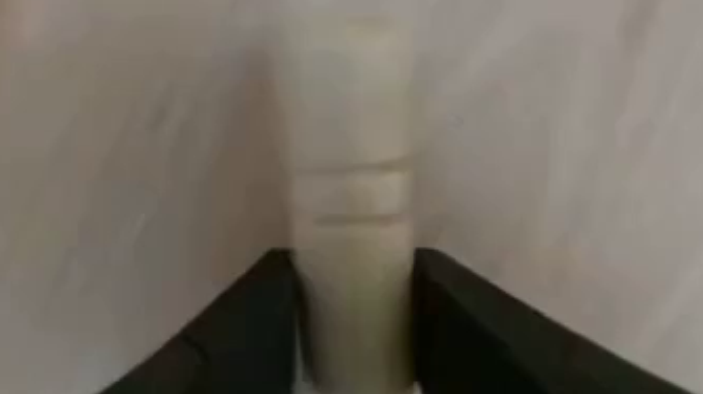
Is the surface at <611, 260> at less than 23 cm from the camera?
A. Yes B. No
A
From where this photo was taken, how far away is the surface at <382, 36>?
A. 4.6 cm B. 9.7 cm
B
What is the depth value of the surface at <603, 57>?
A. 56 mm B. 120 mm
B
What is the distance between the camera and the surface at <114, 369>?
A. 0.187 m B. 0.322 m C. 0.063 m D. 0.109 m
D
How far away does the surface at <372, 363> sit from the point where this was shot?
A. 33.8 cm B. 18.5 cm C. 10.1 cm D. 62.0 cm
C
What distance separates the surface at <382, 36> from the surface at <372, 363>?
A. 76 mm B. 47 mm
B
